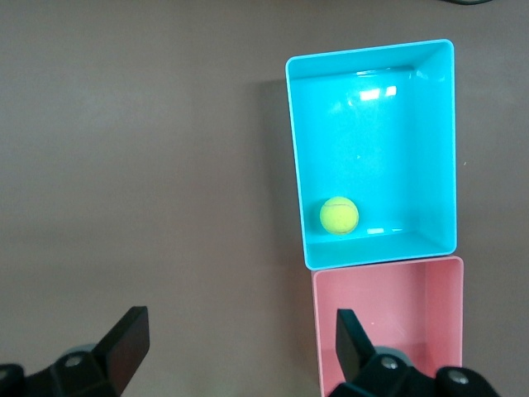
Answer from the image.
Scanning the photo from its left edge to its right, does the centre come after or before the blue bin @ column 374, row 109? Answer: Before
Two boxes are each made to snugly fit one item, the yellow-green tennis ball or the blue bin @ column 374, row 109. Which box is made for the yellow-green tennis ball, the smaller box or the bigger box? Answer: The smaller box
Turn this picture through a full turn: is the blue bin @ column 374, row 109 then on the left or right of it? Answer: Right
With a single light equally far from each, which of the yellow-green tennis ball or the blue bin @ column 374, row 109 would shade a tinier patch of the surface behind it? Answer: The yellow-green tennis ball
